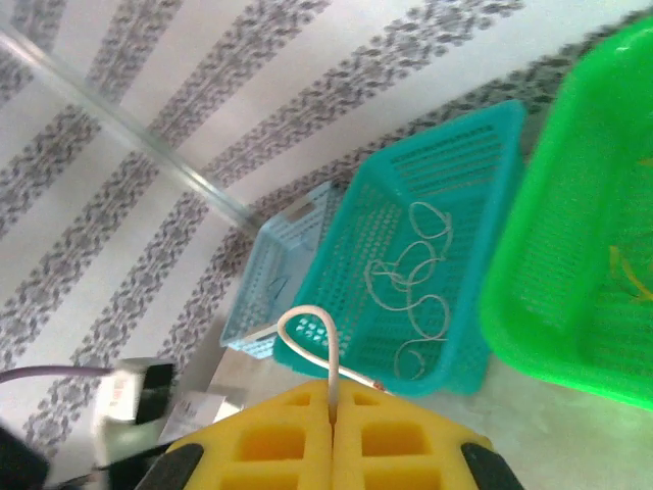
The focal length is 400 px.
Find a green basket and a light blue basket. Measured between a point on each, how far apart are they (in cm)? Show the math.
Green basket: at (567, 315), depth ≈ 35.8 cm
Light blue basket: at (287, 244), depth ≈ 86.7 cm
Gap across the image ≈ 31.0 cm
Depth gap = 86.7 - 35.8 = 50.9 cm
Distance = √(gap across the image² + depth gap²) = √(31.0² + 50.9²) = 59.6 cm
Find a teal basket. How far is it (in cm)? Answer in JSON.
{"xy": [461, 167], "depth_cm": 54.5}
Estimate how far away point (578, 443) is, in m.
0.311
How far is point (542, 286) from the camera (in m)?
0.350
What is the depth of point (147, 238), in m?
0.832
